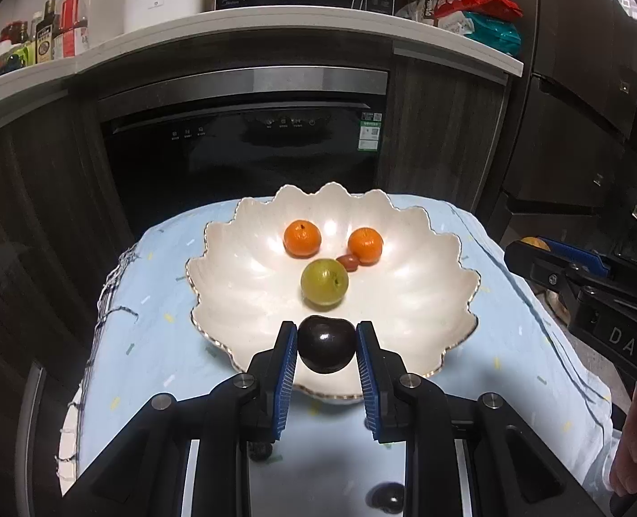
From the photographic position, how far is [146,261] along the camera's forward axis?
325mm

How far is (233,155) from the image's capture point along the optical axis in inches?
19.81

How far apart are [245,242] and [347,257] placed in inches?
4.77

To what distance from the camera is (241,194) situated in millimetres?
569

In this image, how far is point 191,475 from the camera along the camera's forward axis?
5.23 inches

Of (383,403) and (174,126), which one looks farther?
(174,126)

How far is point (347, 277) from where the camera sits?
27.7 centimetres

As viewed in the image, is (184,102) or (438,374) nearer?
(438,374)

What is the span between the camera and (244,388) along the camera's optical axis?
7.2cm

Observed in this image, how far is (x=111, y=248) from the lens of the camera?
51.5 cm

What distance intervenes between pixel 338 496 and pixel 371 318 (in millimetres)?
177

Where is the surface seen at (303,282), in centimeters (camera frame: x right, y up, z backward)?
(-1.5, -2.3, -27.0)

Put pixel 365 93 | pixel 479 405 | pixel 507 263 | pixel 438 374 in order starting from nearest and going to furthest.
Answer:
pixel 479 405
pixel 507 263
pixel 438 374
pixel 365 93

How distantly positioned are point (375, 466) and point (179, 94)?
596 mm

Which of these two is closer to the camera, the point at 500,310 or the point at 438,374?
the point at 438,374

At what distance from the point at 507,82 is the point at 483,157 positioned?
21.8 cm

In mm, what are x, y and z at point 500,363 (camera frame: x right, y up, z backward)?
(194, -112, -230)

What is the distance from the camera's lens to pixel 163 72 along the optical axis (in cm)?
35.4

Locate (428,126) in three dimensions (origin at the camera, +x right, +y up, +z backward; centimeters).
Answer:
(24.0, 29.1, -52.0)

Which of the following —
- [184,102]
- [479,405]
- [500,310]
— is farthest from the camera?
[184,102]

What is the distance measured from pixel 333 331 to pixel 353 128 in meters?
0.489

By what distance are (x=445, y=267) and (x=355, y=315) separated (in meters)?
0.115

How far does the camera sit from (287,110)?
46.1 centimetres
